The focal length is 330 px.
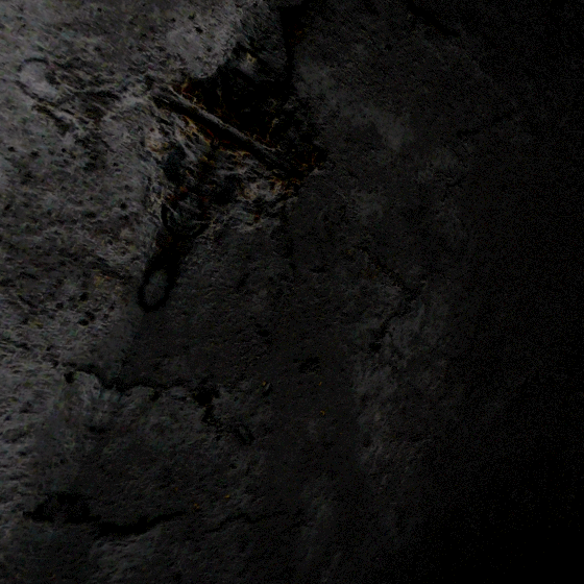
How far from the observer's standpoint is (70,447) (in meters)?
1.33

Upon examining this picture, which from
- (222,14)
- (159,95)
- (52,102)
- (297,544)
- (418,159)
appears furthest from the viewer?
(418,159)

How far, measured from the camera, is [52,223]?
48.9 inches

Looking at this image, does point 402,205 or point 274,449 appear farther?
point 402,205

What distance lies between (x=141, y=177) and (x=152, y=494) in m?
1.36

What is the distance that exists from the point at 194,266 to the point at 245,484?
1086mm

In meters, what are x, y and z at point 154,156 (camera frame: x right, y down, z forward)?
(-0.58, -0.57, 1.38)

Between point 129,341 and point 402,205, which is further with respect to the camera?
point 402,205

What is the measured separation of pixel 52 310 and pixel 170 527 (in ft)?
3.53

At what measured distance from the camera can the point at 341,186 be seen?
179 cm

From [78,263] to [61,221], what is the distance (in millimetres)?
169

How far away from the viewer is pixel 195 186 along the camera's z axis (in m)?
1.46

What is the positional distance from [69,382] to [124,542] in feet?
2.41

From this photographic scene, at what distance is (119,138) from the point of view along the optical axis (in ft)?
4.32

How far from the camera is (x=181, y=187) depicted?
1.43m

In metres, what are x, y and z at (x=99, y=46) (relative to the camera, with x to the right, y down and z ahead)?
(-0.76, -0.97, 1.26)

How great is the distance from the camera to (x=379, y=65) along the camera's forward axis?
72.5 inches

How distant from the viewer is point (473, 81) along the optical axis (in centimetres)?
218

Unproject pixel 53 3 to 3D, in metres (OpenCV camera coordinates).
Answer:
(-0.90, -1.09, 1.19)

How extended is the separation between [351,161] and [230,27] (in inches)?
33.6

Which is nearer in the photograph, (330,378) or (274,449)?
(274,449)

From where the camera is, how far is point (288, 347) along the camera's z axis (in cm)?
171

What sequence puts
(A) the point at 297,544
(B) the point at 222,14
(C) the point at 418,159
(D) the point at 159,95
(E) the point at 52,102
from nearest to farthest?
(E) the point at 52,102
(D) the point at 159,95
(B) the point at 222,14
(A) the point at 297,544
(C) the point at 418,159
